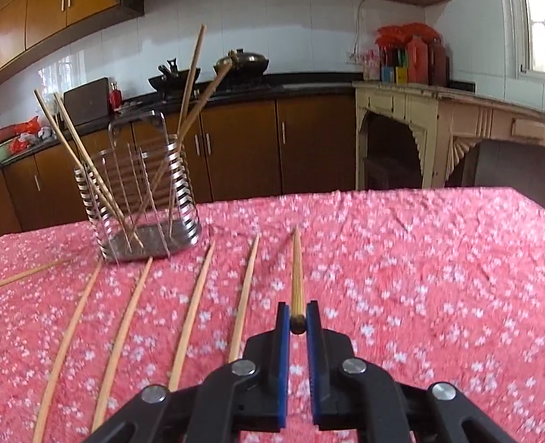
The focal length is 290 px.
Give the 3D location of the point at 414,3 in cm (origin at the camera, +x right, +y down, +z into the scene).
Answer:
(95.0, -158.8, 144.5)

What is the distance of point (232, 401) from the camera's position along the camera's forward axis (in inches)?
2.48

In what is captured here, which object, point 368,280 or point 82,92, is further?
point 82,92

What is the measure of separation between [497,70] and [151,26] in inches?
83.44

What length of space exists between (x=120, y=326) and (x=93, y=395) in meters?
0.078

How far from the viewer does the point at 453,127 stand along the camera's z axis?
2.047 feet

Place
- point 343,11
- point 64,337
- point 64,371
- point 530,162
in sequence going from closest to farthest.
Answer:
1. point 64,371
2. point 64,337
3. point 530,162
4. point 343,11

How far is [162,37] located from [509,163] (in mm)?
2230

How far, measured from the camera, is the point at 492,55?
103.2 cm

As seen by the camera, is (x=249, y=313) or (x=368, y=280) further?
(x=368, y=280)

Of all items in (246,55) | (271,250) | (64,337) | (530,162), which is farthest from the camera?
(246,55)

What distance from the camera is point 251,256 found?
0.318 meters

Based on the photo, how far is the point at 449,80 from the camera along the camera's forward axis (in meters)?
1.480

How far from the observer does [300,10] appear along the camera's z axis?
5.082 feet

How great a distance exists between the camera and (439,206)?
410mm

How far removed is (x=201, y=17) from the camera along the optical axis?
1530 millimetres

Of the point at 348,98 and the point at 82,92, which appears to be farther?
the point at 82,92

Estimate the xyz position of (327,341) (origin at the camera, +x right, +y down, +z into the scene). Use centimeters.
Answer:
(1.8, 4.0, 9.1)

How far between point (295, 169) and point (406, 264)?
124.7 centimetres

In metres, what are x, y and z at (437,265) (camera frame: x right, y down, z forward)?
(0.180, 0.047, 0.280)

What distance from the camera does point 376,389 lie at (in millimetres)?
63

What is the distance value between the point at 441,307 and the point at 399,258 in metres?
0.085

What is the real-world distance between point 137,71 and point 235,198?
1181 millimetres
